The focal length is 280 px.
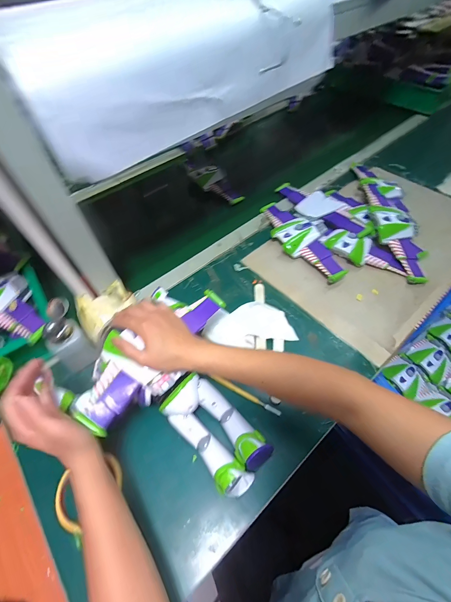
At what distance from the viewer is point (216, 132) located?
92.7 centimetres

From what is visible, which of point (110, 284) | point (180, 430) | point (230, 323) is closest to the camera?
point (180, 430)

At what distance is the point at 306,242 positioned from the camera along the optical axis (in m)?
0.633

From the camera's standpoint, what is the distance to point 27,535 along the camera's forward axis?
38.0 centimetres

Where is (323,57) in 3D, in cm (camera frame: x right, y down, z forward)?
(17.5, -43.6, 49.4)

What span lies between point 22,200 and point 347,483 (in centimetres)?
66.9

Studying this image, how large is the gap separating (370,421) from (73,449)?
0.325 meters

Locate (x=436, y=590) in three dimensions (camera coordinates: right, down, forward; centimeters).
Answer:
(14.0, 19.3, 18.5)

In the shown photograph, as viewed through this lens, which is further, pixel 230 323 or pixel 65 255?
pixel 230 323

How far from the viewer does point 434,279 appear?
1.004 m

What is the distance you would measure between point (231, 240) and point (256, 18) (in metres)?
0.376

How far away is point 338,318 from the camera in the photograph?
540 mm

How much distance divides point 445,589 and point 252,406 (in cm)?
28.6

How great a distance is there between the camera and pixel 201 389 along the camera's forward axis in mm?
415

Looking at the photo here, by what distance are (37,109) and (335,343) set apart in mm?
554

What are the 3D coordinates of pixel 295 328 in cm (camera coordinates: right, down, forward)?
(13.2, 5.3, 52.5)

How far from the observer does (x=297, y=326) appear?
1.730 feet

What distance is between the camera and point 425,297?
0.549 metres

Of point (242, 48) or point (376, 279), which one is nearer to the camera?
point (242, 48)

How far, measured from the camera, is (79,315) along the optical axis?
1.493ft

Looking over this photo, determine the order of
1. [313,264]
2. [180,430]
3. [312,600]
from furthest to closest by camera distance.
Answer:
[313,264]
[180,430]
[312,600]

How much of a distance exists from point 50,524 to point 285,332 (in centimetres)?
44.4

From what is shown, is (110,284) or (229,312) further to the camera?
(229,312)
